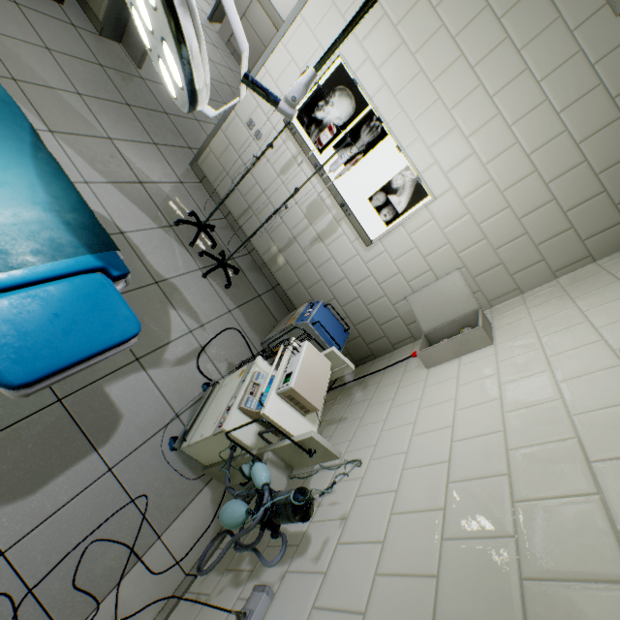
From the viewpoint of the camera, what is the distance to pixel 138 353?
224cm

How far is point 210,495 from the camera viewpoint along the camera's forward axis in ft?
7.06

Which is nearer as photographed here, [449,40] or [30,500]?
[30,500]

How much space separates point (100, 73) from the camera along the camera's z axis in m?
3.29

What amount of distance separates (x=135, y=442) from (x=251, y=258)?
2270mm

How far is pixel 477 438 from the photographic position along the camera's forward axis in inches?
56.6

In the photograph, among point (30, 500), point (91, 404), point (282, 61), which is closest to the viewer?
point (30, 500)

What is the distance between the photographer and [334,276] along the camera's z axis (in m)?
3.30

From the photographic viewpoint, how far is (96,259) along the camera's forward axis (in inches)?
56.1

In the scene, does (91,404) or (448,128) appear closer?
(91,404)

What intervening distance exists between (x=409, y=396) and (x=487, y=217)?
5.19 ft

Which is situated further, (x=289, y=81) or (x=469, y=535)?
(x=289, y=81)

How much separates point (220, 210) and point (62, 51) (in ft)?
6.67

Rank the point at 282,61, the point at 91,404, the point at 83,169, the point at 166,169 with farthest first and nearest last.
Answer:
the point at 166,169 → the point at 282,61 → the point at 83,169 → the point at 91,404

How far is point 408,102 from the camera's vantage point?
2.48 meters

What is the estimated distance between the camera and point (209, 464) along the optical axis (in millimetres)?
2049

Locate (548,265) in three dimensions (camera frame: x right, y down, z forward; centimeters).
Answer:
(188, -35, 244)

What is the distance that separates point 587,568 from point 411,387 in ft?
4.94

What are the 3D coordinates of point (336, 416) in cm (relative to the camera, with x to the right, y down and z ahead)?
(23, 91, 267)

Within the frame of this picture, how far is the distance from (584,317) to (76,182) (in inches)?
146

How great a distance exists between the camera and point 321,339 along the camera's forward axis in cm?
271

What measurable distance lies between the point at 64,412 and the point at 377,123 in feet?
9.82

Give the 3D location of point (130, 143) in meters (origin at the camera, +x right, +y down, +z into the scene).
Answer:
(-1.81, -1.68, 3.13)
